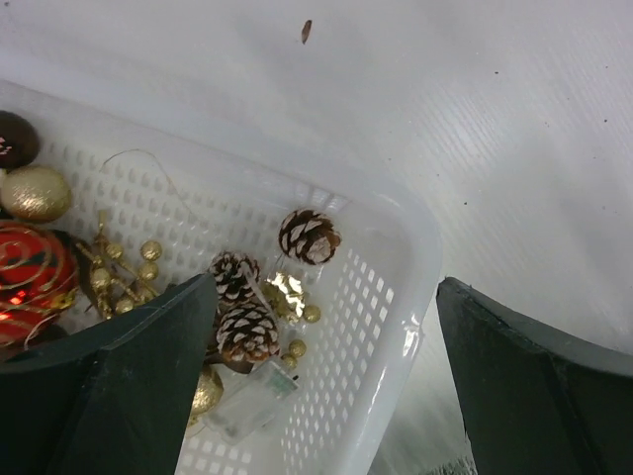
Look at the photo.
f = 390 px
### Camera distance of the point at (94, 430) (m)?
The point at (94, 430) sits about 0.074 metres away.

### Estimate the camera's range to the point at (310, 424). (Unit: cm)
26.0 centimetres, roughly.

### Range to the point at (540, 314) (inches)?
11.5 inches, roughly.

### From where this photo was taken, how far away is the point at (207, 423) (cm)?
It's roughly 31.0 centimetres from the lens.

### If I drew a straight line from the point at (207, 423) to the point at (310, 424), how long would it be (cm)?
Best guess: 10.1 centimetres.

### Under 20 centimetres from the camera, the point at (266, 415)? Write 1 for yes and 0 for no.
0

